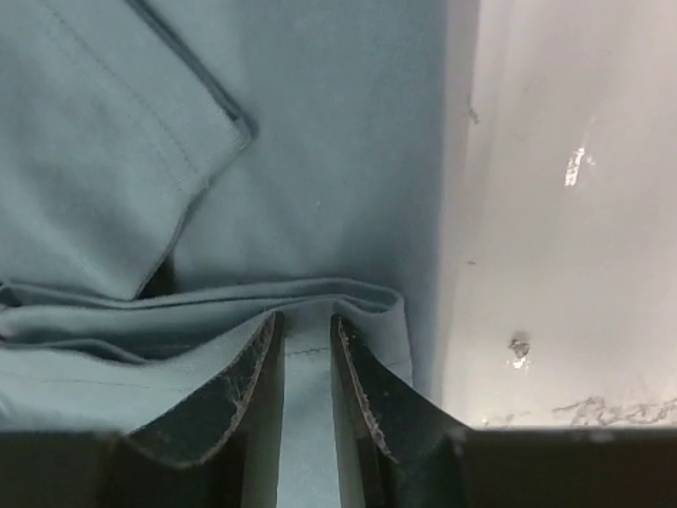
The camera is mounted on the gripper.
What's the camera depth reading for the spot at pixel (x=273, y=154)? Answer in a sentence.
Its depth is about 14.3 centimeters.
What distance is there between the spot at pixel (x=273, y=154) and the spot at pixel (x=237, y=234)? Tell me briefly.
Roughly 2.6 centimeters in a straight line.
Guess how far the spot at pixel (x=600, y=72) is from the lens. Tell me briefly.
Estimated at 11.9 centimeters.
For this image, determine the depth of the spot at pixel (x=237, y=107). Tell me briefly.
Close to 14.0 centimeters.
Now determine: the spot at pixel (x=316, y=487) or the spot at pixel (x=403, y=13), which is farther from the camera? Tell me briefly.
The spot at pixel (x=316, y=487), I'd say.
